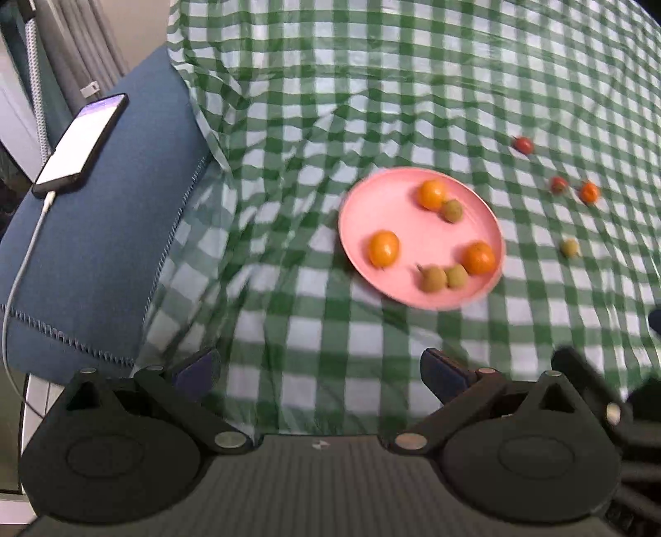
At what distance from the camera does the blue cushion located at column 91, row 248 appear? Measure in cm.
About 21.2 centimetres
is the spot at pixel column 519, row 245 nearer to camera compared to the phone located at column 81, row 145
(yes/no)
No
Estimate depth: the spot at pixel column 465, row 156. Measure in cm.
About 41.5 centimetres
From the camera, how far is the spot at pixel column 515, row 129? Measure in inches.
About 17.0 inches
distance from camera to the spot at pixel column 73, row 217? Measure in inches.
About 8.1 inches
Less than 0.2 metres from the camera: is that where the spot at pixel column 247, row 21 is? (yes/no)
No
